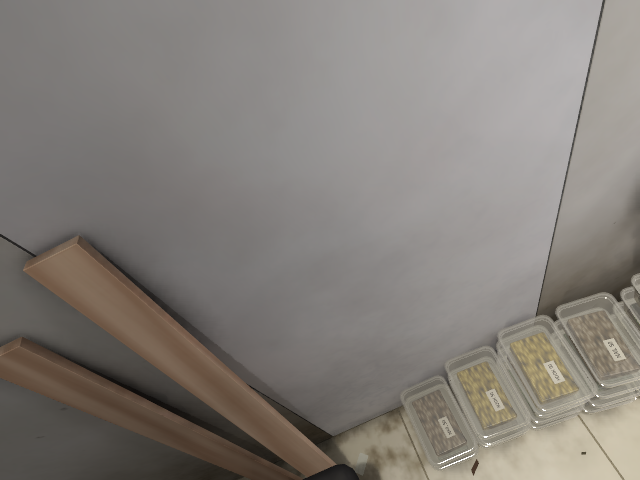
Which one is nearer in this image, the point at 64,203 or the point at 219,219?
the point at 64,203

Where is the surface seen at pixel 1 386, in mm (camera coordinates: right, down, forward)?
(-413, 190, 536)

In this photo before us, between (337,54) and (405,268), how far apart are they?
1.194 ft

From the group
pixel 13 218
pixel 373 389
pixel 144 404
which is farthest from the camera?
pixel 373 389

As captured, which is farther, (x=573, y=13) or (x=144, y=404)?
(x=144, y=404)

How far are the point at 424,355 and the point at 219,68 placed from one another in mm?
780

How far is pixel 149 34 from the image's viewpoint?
293 mm

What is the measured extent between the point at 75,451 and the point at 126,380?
25.4cm

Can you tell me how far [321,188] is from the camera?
0.454m

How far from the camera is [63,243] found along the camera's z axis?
0.399 meters

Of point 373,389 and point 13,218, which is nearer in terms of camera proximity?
point 13,218

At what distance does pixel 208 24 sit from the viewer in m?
0.300

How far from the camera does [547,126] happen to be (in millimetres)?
493

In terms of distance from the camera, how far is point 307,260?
54.0 centimetres

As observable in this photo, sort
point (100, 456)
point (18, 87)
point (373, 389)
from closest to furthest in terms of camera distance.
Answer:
point (18, 87)
point (100, 456)
point (373, 389)

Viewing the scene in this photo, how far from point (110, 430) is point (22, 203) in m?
0.526

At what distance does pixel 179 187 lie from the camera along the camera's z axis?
39.6cm

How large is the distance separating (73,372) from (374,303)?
1.432ft

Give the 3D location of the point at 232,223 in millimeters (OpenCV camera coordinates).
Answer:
(-95, -18, 451)

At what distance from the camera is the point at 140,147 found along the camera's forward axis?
35.4 centimetres

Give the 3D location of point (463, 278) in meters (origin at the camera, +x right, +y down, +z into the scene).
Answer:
(0.247, 0.066, 0.711)

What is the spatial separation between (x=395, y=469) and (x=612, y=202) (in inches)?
32.20

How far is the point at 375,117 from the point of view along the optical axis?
1.333ft
